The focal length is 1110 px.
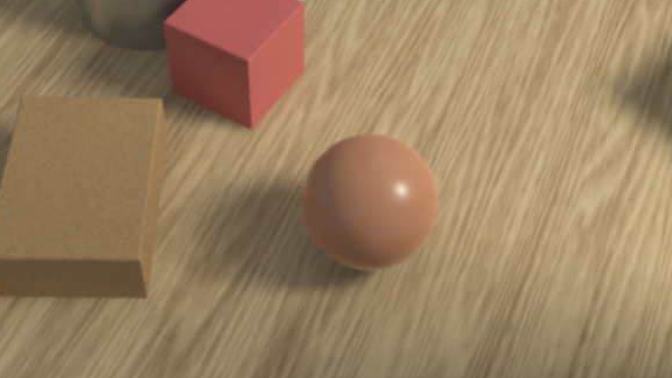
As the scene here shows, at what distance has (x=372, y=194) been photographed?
0.43 meters

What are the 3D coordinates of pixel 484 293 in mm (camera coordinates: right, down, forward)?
(63, 44, 468)

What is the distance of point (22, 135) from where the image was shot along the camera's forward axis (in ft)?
1.57

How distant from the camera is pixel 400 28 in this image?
57.0cm

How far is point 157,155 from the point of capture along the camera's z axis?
0.48 m

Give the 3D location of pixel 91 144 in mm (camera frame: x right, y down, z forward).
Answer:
(-104, -19, 477)

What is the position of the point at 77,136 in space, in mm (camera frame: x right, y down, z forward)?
(-111, -23, 480)

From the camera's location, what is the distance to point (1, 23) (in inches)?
22.22

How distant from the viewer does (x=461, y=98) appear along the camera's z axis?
53.9cm

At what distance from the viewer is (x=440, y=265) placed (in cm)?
47.7

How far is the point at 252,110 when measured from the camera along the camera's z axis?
51.3cm

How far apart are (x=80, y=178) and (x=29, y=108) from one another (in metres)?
0.05

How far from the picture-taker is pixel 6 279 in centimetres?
45.1
